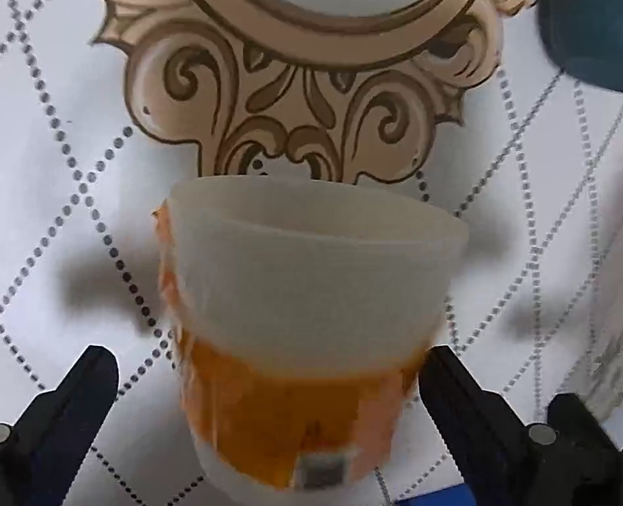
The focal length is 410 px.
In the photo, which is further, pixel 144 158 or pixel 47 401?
pixel 144 158

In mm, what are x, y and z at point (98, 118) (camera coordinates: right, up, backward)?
(-68, 44, -113)

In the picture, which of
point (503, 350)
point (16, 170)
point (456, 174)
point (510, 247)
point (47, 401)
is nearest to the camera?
point (47, 401)

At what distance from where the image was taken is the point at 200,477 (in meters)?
0.167

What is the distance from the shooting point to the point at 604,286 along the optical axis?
22.1 centimetres

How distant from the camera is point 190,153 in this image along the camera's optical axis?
0.126m

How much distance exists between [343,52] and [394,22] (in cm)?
2.6

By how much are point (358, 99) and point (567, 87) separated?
0.123 m

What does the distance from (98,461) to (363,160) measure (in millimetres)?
173

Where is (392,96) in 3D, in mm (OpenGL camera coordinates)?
(31, 57, -141)

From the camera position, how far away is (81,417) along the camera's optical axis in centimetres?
8.0

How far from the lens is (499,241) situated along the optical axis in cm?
17.6

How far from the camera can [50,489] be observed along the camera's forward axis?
0.061 metres

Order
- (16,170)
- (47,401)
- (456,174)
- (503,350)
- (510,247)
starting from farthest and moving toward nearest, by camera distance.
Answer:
(503,350) → (510,247) → (456,174) → (16,170) → (47,401)

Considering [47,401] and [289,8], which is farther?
[289,8]

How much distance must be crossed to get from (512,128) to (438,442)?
0.170 metres

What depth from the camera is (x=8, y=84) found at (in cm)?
9.9

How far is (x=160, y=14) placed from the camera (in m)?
0.109

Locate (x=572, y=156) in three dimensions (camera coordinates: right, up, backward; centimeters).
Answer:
(14.0, 4.8, -17.8)

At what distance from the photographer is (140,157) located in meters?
0.121

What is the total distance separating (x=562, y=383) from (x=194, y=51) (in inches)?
11.48

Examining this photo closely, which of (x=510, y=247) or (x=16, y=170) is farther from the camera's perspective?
(x=510, y=247)
